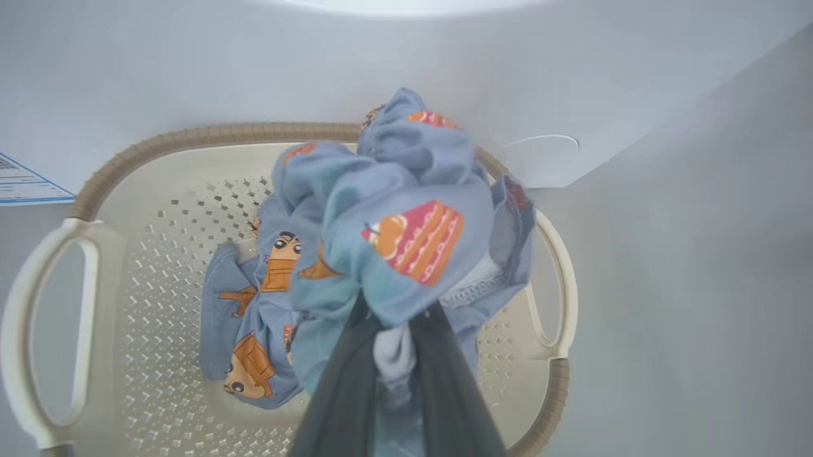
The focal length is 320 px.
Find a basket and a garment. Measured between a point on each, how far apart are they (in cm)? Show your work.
Basket: at (167, 202), depth ~ 20.9 cm
Garment: at (249, 318), depth ~ 22.6 cm
Gap in the image plane ~ 9.6 cm
Depth gap = 22.6 - 20.9 = 1.7 cm
Total distance = sqrt(gap in the image plane**2 + depth gap**2) = sqrt(9.6**2 + 1.7**2) = 9.7 cm
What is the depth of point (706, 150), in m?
0.518
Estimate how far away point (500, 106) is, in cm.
22.3
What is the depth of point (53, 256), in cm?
14.8
